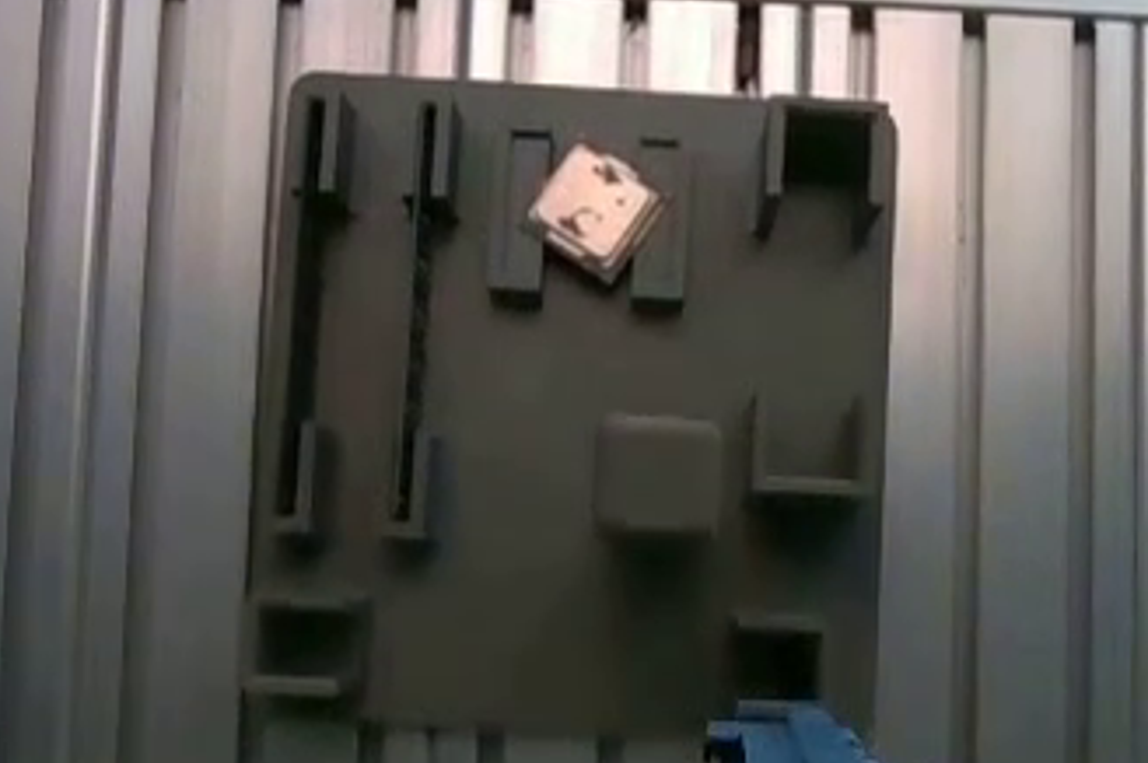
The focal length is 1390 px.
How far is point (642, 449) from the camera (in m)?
0.326
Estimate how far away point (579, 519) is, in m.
0.461
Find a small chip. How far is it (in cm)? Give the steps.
Position in the image: (593, 215)
Edge pixels: (548, 179), (641, 241)
Size in pixels = sqrt((641 - 548)^2 + (241 - 179)^2) = 112 px
Actual size: about 3.7 cm
Distance = focal length * actual size / size in pixels = 1390 * 3.7 / 112 = 45.9 cm
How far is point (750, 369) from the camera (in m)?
0.468
